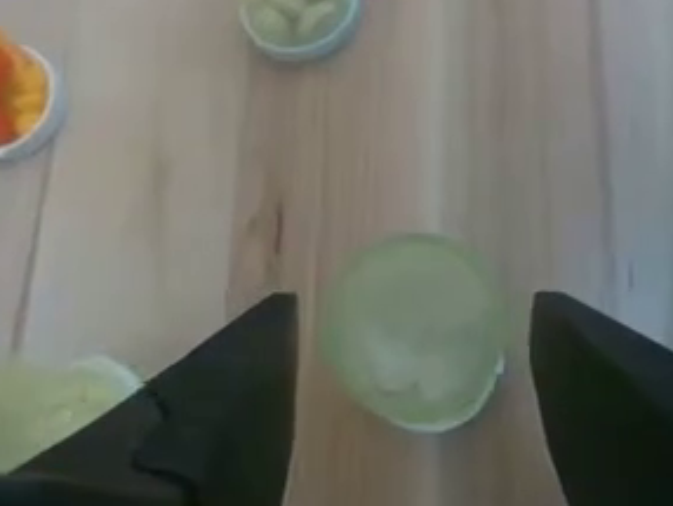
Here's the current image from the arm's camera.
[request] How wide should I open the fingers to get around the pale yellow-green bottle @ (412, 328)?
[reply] 1.4 inches
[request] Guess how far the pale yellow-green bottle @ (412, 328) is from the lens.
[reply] 5.8 inches
